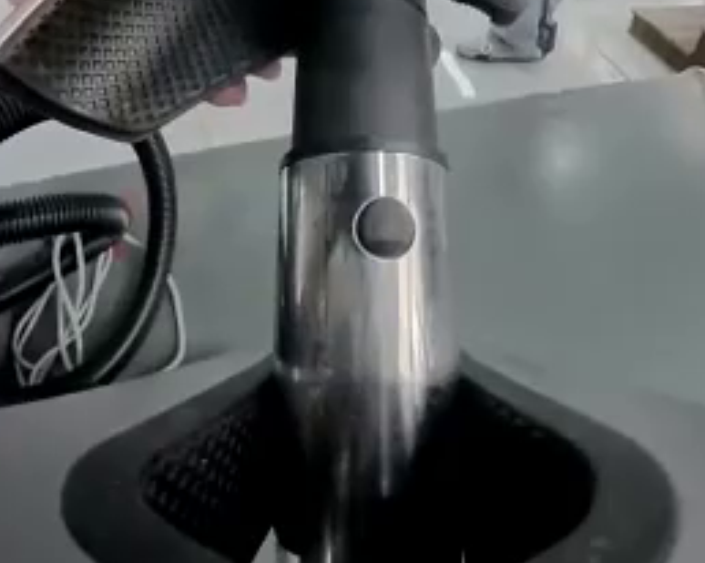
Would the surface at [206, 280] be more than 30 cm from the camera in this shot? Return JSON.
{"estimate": true}
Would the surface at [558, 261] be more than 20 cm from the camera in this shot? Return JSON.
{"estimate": true}
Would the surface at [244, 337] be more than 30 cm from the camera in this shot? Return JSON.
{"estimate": true}
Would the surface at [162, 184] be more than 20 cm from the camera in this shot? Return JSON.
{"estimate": true}
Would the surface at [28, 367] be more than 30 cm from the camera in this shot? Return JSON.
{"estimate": true}
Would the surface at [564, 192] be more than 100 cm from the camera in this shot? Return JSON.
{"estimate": false}
